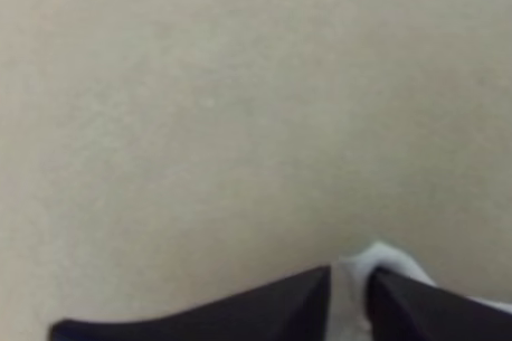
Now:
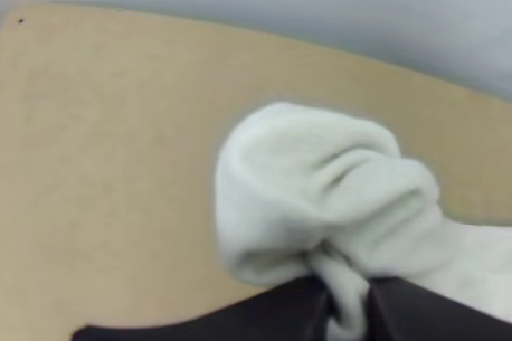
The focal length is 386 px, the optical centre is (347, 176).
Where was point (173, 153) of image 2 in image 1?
[394, 72]
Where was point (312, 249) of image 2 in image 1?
moved
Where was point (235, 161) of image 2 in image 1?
moved
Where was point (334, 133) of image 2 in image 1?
moved
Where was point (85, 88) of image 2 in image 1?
out of view
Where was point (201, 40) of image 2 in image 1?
out of view
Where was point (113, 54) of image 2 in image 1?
out of view
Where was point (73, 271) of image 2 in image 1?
[119, 271]
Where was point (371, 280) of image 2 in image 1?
moved
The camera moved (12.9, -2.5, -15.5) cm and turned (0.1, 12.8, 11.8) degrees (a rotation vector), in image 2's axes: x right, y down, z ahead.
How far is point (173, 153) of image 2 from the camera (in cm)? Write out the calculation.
Match in image 1: (394, 72)
Lens distortion: too large to triangulate
Estimated depth: about 32.0 cm
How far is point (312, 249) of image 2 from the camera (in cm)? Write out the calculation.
Match in image 1: it moved, so can't triangulate
Estimated depth: about 9.7 cm
